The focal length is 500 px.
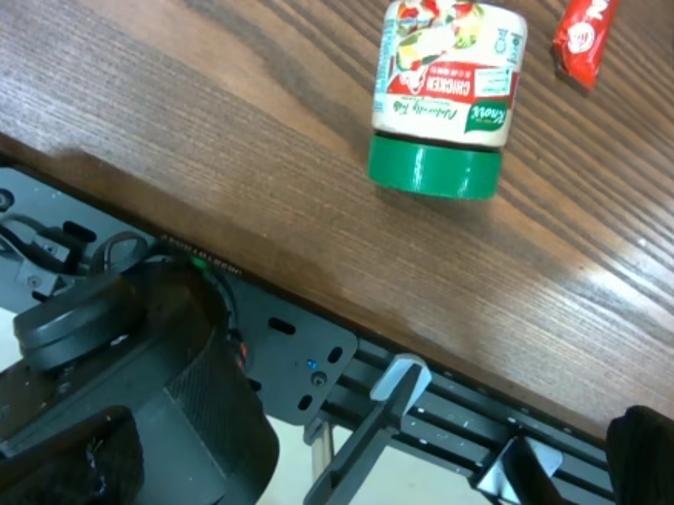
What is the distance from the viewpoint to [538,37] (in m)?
0.268

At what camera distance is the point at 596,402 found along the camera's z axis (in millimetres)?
344

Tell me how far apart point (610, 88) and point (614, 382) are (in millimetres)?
204

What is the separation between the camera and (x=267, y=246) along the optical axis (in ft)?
0.962

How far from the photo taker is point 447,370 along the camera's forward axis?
0.312 meters

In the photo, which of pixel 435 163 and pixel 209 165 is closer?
pixel 435 163

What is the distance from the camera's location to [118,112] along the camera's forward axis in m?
0.267

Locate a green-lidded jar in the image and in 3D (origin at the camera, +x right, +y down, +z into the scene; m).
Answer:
[442,94], at (0.046, -0.068, 0.211)

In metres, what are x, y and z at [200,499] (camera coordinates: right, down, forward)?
(-0.037, 0.068, 0.140)

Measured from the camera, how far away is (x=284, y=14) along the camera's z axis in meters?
0.258

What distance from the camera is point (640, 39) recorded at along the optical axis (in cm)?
27.2

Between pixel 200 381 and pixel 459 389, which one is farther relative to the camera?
pixel 459 389

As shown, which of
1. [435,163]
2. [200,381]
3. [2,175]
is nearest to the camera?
[200,381]

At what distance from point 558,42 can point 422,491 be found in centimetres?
30.4

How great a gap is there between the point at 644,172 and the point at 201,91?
0.265 meters

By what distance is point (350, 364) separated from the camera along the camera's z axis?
0.917 feet

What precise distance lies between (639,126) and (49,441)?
0.325 m

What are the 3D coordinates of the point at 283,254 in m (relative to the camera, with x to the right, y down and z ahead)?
(-0.030, 0.001, 0.295)
